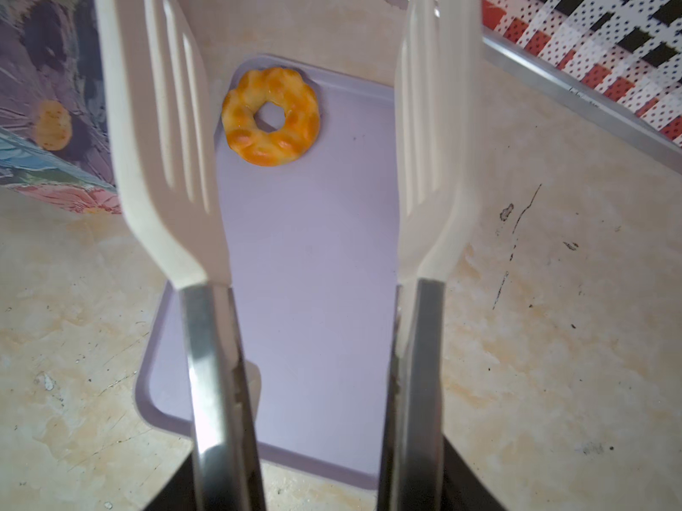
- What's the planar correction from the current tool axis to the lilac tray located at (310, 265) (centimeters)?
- 0.4 centimetres left, 6.2 centimetres down
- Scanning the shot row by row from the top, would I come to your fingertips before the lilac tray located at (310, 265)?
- no
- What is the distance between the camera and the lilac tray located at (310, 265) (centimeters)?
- approx. 30.0 centimetres
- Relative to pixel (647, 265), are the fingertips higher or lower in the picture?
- lower
